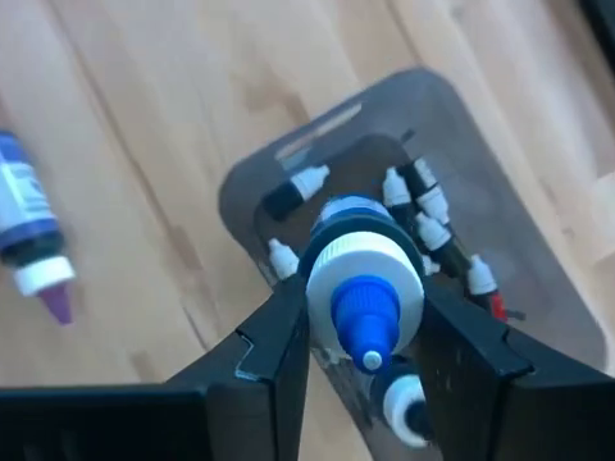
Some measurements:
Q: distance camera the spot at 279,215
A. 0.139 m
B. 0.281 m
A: B. 0.281 m
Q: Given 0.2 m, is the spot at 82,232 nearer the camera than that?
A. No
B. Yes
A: A. No
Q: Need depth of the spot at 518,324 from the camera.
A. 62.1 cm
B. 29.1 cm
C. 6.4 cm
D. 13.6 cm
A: B. 29.1 cm
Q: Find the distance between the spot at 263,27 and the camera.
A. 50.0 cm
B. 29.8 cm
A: B. 29.8 cm
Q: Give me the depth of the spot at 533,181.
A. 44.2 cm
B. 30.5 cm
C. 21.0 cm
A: B. 30.5 cm
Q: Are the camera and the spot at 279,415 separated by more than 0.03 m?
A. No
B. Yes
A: B. Yes
